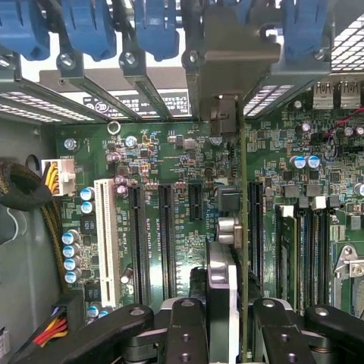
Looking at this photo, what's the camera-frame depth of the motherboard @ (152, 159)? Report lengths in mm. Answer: It's 208 mm away.
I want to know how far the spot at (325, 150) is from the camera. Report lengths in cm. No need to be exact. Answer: Around 20 cm.
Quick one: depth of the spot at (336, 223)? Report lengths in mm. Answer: About 203 mm.
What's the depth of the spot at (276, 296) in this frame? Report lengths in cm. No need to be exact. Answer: Looks like 21 cm.
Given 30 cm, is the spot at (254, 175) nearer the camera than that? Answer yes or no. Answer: Yes
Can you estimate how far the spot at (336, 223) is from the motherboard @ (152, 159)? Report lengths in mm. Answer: I'd say 138 mm.
